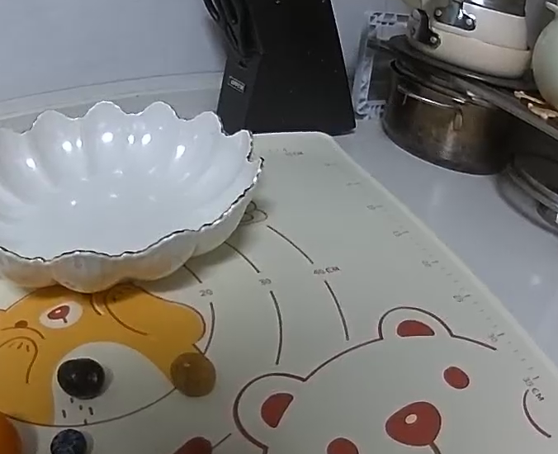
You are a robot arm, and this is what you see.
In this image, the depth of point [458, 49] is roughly 58 cm.
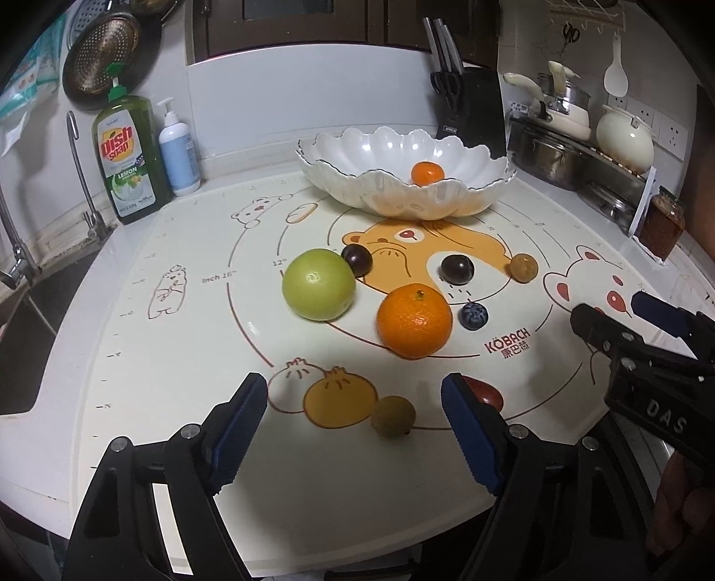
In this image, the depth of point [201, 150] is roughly 41 cm.
